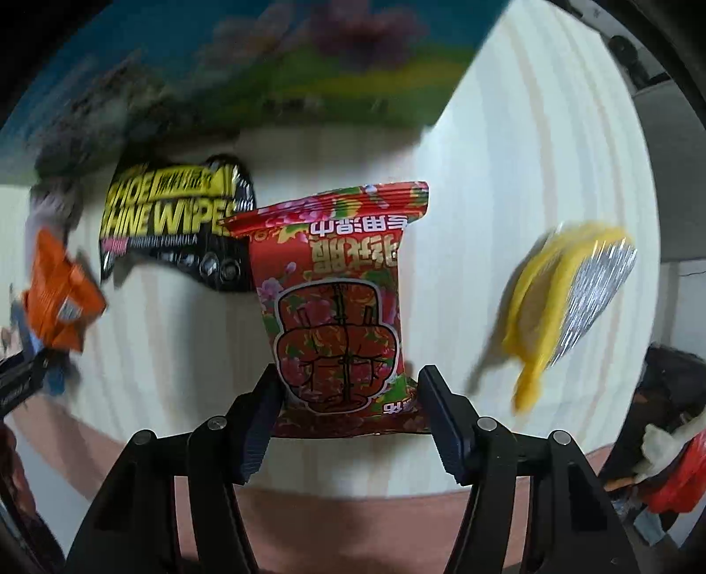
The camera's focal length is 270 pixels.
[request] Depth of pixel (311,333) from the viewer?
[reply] That's 8.6 cm.
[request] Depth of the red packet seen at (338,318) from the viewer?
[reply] That's 8.4 cm.
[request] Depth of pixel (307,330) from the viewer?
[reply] That's 8.6 cm.
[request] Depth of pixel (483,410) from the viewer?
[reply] That's 12.3 cm.
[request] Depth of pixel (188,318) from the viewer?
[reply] That's 11.5 cm.
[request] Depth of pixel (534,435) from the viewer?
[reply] That's 12.5 cm.
